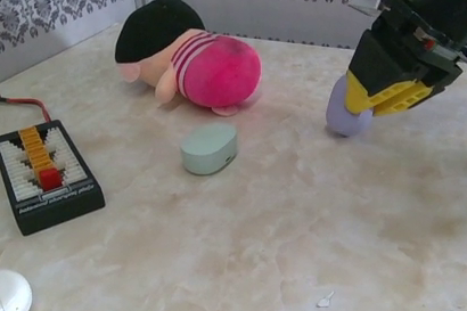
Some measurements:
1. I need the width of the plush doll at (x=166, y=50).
0.090 m wide.
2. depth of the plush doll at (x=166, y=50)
0.490 m or so.
